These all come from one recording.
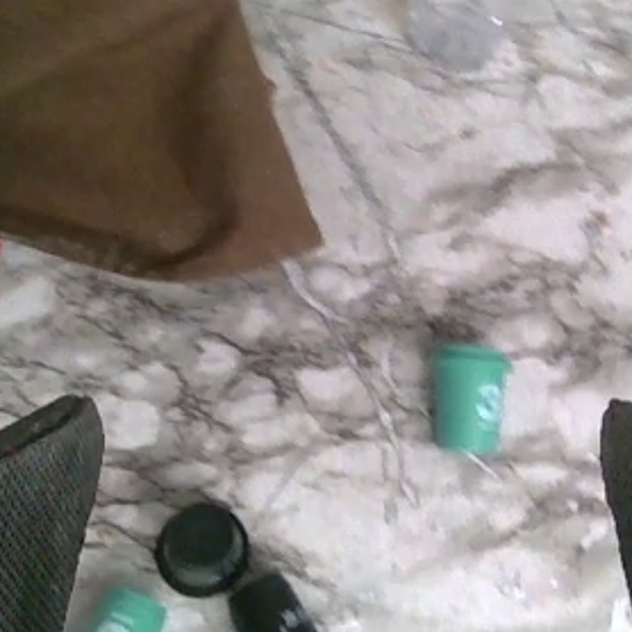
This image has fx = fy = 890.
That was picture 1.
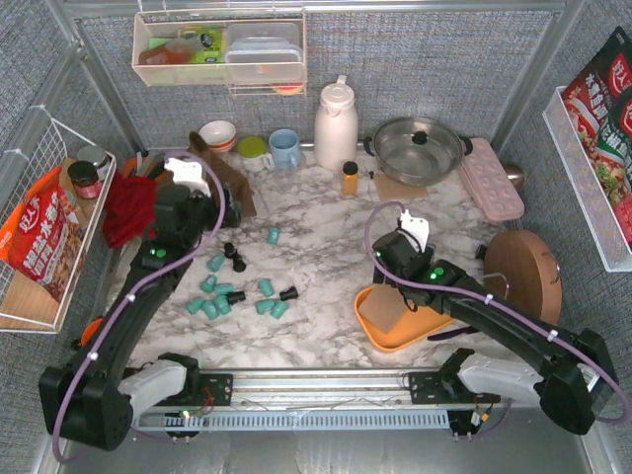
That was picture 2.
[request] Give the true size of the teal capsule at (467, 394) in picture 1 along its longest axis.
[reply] ~1.8 in.
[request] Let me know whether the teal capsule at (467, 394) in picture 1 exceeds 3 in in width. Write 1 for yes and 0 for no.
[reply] 0
